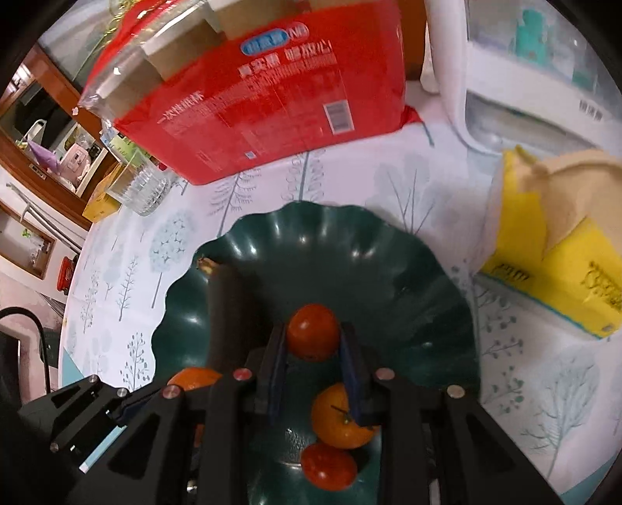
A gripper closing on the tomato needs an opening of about 0.026 m.
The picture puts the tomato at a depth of 0.109 m.
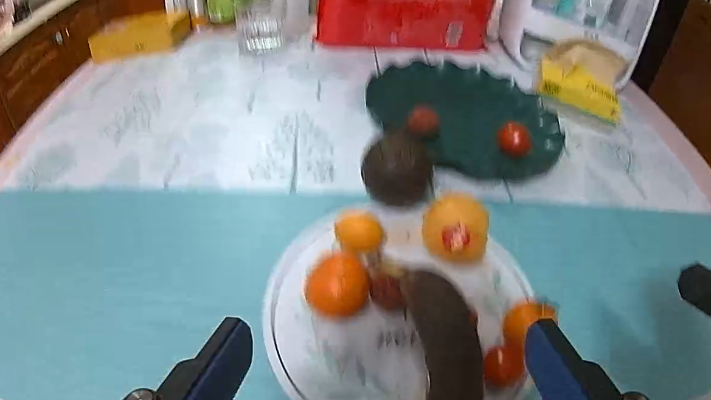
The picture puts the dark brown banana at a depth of 0.196 m.
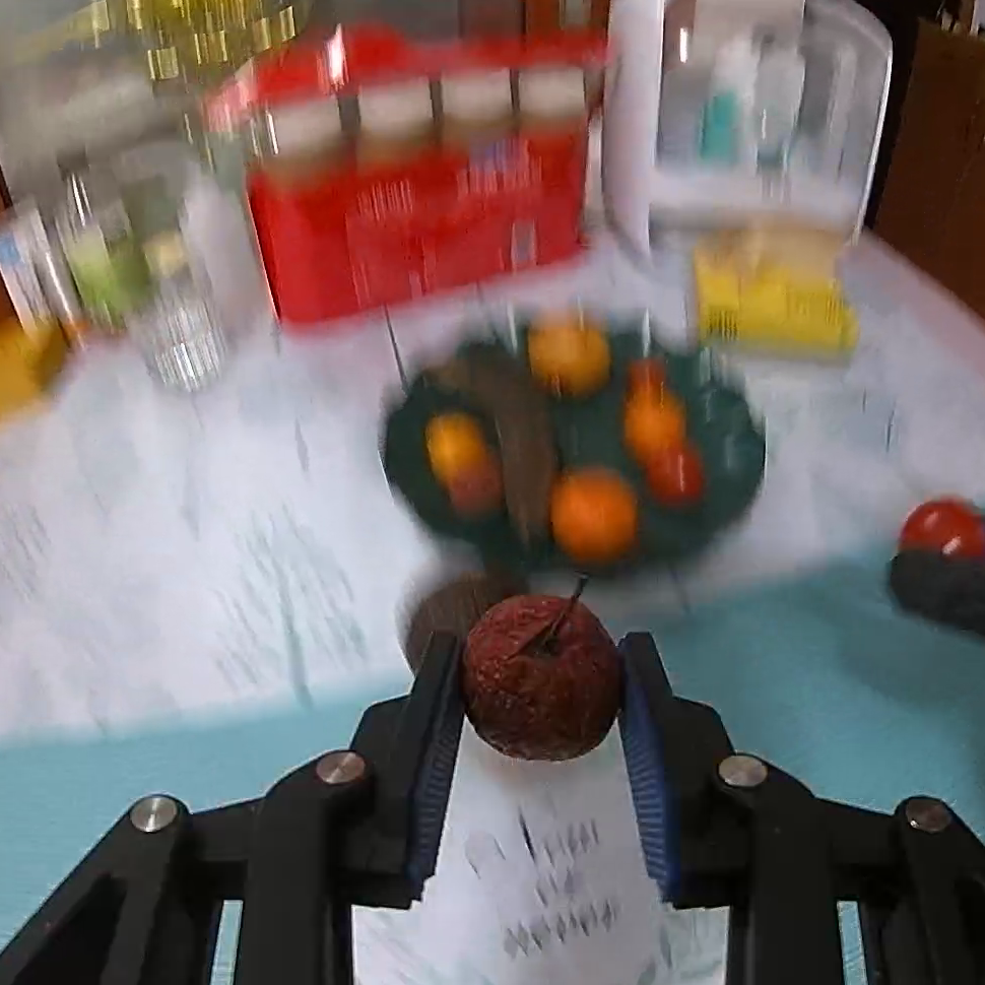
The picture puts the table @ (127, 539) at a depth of 0.354 m.
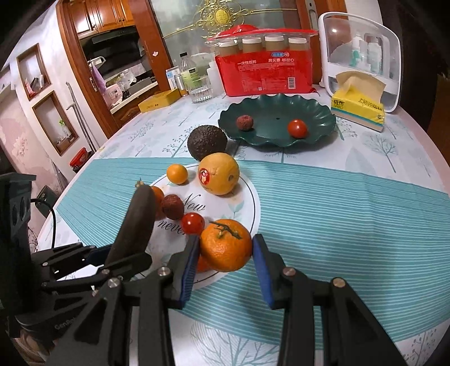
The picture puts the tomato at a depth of 0.257 m.
